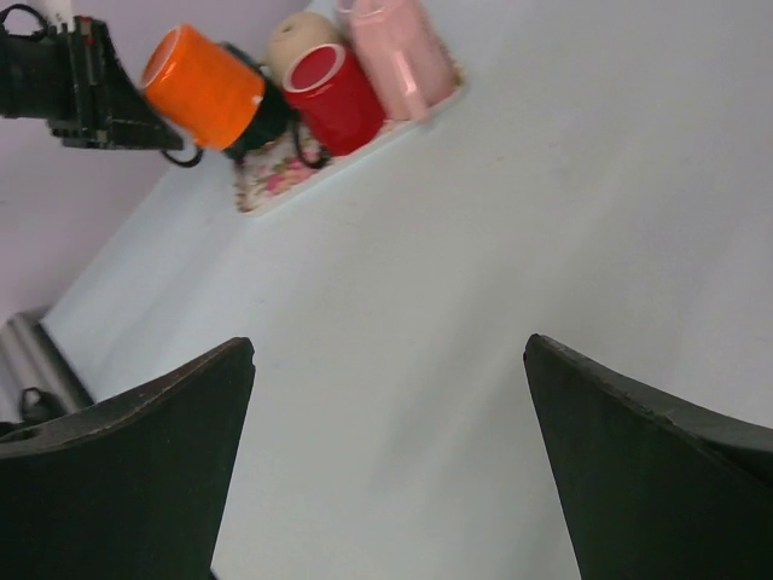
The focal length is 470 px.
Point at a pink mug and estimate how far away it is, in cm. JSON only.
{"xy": [404, 57], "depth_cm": 44.7}
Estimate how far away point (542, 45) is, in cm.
48.4
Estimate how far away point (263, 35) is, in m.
0.78
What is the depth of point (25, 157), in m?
0.62
